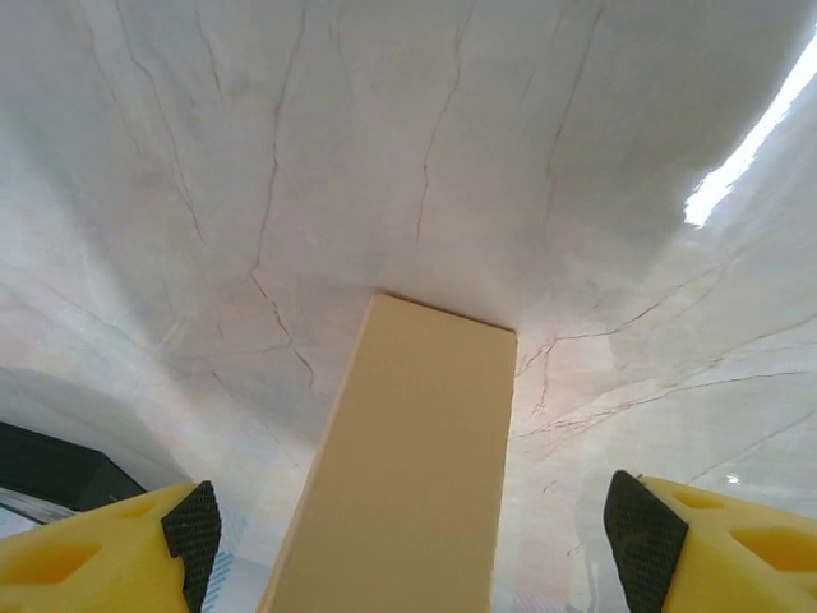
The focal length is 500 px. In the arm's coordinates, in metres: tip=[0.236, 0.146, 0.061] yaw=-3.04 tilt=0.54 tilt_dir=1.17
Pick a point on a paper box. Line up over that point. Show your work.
Paper box: at (409, 473)
Going straight down, the gripper lands at: (468, 284)
Offset right in the image ≈ -0.003 m
Offset up in the image ≈ -0.011 m
Image right, in the arm's axes = (cos(yaw), sin(yaw)) = (cos(-3.04), sin(-3.04)) = (-0.995, -0.101)
Image up, in the arm's axes = (-sin(yaw), cos(yaw)) = (0.101, -0.995)
Move = offset right * image right + offset up * image up = -0.003 * (-0.995, -0.101) + (-0.011) * (0.101, -0.995) = (0.002, 0.011) m
Goal = tip + move = (0.236, 0.146) + (0.002, 0.011) = (0.238, 0.157) m
Distance to move = sqrt(0.002^2 + 0.011^2) = 0.011 m
Lined up before the move (within 0.02 m)? 0.011 < 0.02, so yes
